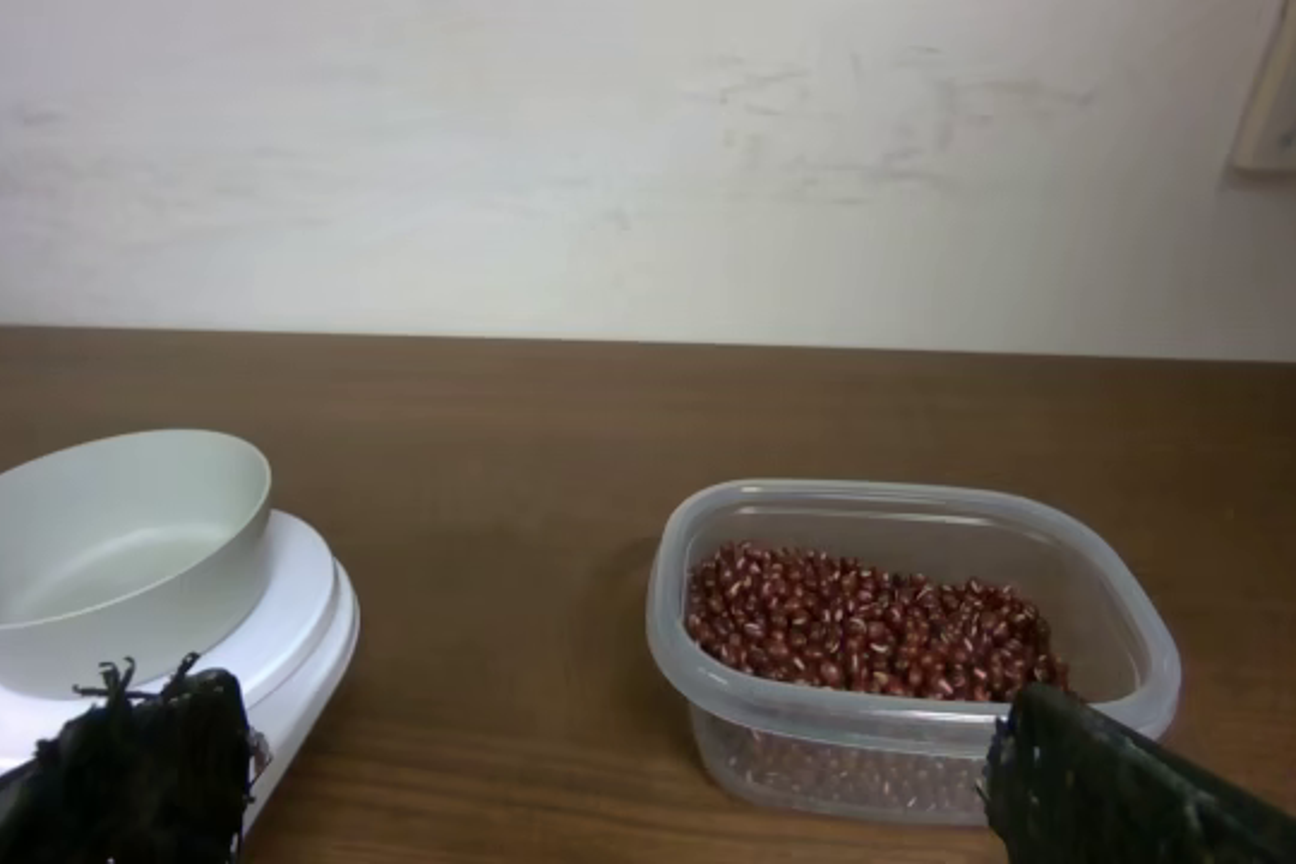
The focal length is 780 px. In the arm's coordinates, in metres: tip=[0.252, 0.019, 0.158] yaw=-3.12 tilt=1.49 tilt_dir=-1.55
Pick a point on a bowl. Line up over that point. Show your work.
Bowl: pixel (80, 567)
Where the gripper would land: below the image
Error right in the image ≈ -0.236 m
Error up in the image ≈ 0.188 m
Image right, in the arm's axes = (cos(yaw), sin(yaw)) = (cos(-3.12), sin(-3.12)) = (-1.000, -0.022)
Image up, in the arm's axes = (-sin(yaw), cos(yaw)) = (0.022, -1.000)
Move = error right · image right + error up · image up = -0.236 · (-1.000, -0.022) + 0.188 · (0.022, -1.000) = (0.240, -0.183) m
Goal = tip + move = (0.252, 0.019) + (0.240, -0.183) = (0.492, -0.164) m
Length of the move = √(0.240² + (-0.183)²) = 0.302 m
Already lined up (within 0.02 m)? 0.302 ≥ 0.02, so no
